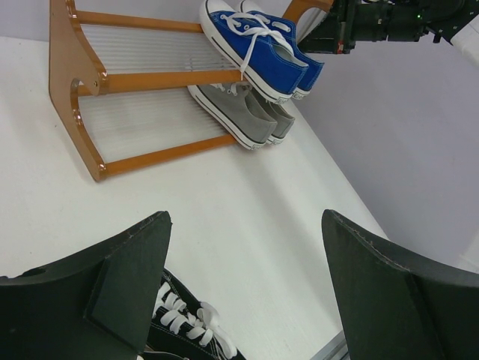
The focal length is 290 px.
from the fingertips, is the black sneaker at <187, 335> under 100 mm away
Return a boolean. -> false
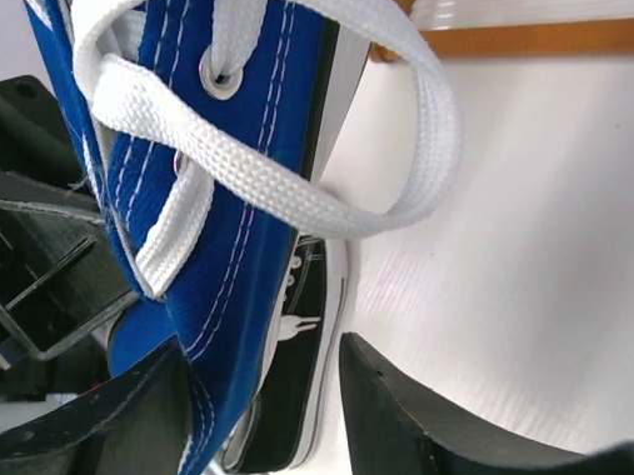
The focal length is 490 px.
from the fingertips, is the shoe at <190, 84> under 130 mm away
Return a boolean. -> true
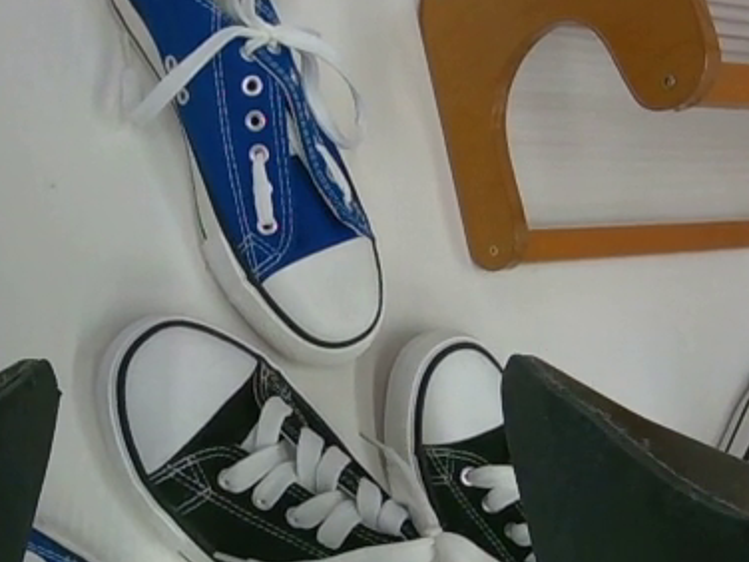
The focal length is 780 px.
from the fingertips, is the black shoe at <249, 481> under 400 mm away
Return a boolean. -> true
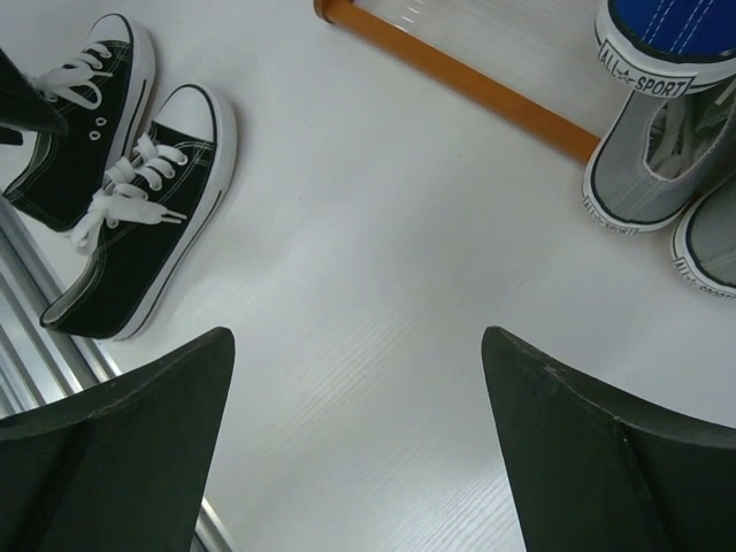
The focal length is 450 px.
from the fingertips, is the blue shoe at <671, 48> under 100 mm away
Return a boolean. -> false
